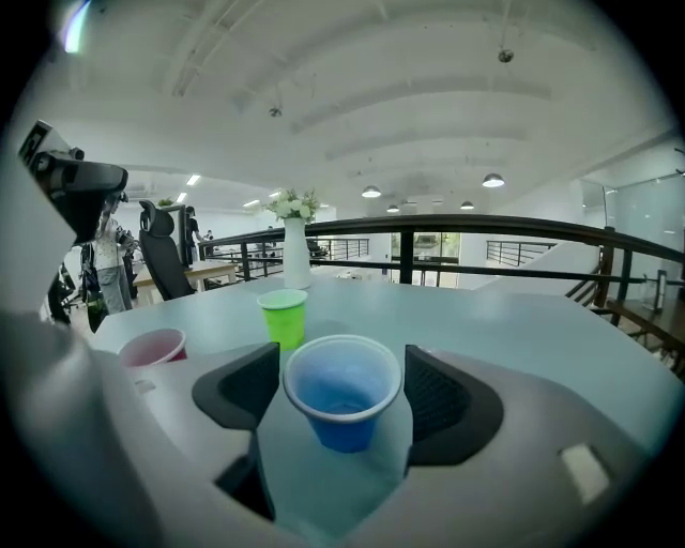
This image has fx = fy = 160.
Locate a dark railing with one point. It may not be in the frame, in which case answer "None".
=> (x=482, y=227)
